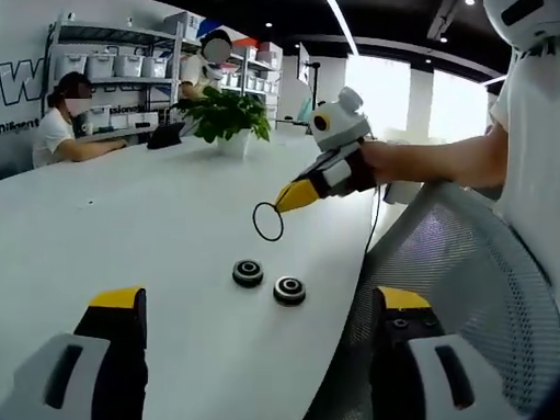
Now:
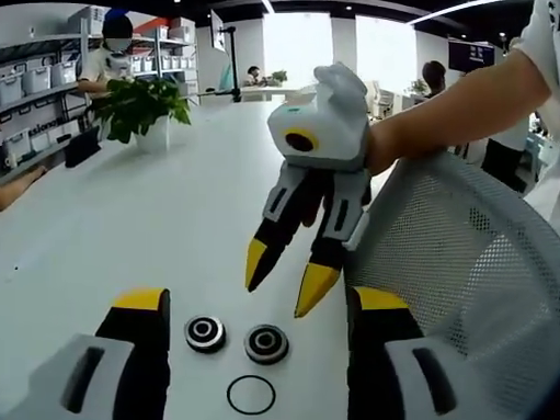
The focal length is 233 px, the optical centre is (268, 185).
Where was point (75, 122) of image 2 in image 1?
[155, 114]
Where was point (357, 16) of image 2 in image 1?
[436, 71]
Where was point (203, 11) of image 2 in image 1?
[291, 40]
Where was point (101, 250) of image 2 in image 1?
[177, 210]
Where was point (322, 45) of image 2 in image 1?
[400, 95]
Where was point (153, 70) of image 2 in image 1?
[238, 87]
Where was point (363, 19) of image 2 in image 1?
[440, 74]
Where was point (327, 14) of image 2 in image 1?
[407, 65]
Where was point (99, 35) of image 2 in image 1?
[192, 41]
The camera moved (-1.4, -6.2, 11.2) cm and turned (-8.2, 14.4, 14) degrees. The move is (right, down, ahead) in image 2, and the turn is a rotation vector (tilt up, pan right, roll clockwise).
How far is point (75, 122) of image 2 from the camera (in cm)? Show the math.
Match in image 1: (155, 114)
Lens distortion: too large to triangulate
Estimated depth ≈ 183.0 cm
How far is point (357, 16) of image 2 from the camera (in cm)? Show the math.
Match in image 1: (436, 71)
Lens distortion: too large to triangulate
Estimated depth ≈ 419.0 cm
